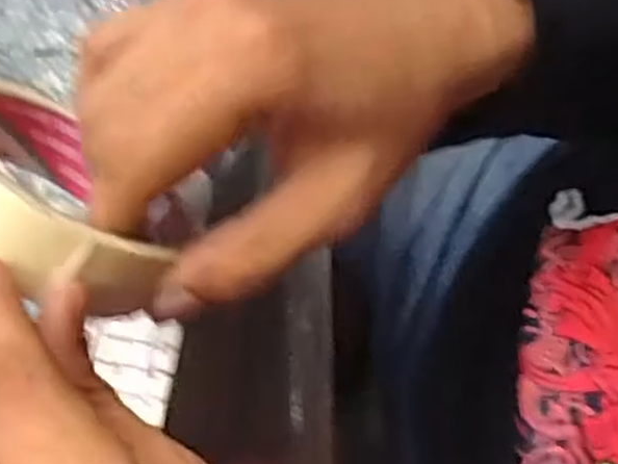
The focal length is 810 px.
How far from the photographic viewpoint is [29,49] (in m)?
0.350

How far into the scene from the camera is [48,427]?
0.160m

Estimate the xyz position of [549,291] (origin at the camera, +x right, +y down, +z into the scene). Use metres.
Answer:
(0.115, 0.028, 0.391)

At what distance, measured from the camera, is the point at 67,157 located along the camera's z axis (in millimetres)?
281

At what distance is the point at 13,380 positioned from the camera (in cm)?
16.5

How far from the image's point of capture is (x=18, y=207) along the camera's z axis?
204 millimetres

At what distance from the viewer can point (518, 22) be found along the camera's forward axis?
27.4 cm

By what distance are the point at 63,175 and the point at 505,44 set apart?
0.159m

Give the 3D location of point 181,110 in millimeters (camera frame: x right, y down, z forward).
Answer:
(-34, -32, 211)

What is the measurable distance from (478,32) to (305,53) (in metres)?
0.078

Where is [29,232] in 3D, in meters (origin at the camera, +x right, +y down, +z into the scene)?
(-0.071, 0.000, 0.204)

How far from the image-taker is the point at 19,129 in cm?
27.2

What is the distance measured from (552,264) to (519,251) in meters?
0.149

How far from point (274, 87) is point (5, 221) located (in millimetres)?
77

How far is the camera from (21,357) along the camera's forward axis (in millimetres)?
169

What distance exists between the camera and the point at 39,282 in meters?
0.206
